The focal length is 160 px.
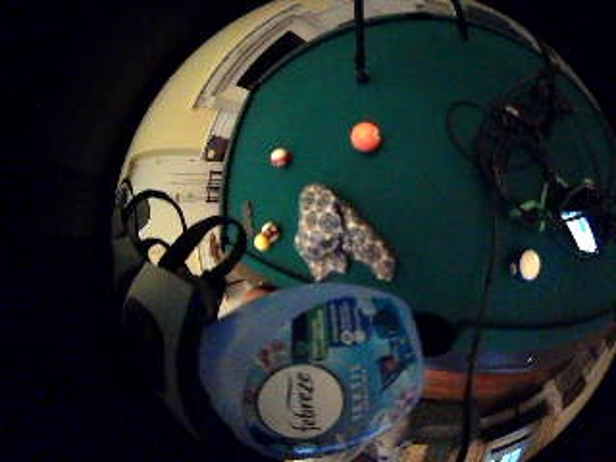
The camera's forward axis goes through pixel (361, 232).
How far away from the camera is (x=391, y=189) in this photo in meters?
0.28

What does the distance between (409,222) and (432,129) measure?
189mm

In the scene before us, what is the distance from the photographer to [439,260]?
0.829ft

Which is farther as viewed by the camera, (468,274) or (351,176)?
(351,176)

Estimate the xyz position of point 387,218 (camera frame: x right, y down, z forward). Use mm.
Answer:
(50, -27, 291)

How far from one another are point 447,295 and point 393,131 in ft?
1.09

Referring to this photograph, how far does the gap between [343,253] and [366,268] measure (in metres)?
0.06

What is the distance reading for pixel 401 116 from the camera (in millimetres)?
262

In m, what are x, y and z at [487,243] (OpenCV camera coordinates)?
(0.212, 0.018, 0.207)

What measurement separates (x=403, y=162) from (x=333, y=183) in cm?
15.8

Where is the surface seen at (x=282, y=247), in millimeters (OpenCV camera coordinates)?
(-241, 44, 440)

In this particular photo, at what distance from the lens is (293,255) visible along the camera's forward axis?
1.367 ft

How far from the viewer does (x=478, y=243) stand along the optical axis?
0.22m

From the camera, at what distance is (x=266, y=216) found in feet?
1.54

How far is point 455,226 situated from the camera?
0.24 meters

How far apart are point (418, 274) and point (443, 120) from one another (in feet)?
1.00

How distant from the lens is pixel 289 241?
0.42m

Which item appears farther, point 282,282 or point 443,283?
point 282,282

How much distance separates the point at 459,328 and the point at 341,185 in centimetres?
37.9

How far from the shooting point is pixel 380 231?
299 millimetres

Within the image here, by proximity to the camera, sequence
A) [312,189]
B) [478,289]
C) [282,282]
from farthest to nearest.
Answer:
[282,282] → [312,189] → [478,289]

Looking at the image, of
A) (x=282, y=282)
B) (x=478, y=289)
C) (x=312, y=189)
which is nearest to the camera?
(x=478, y=289)

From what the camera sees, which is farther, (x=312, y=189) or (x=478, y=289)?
(x=312, y=189)
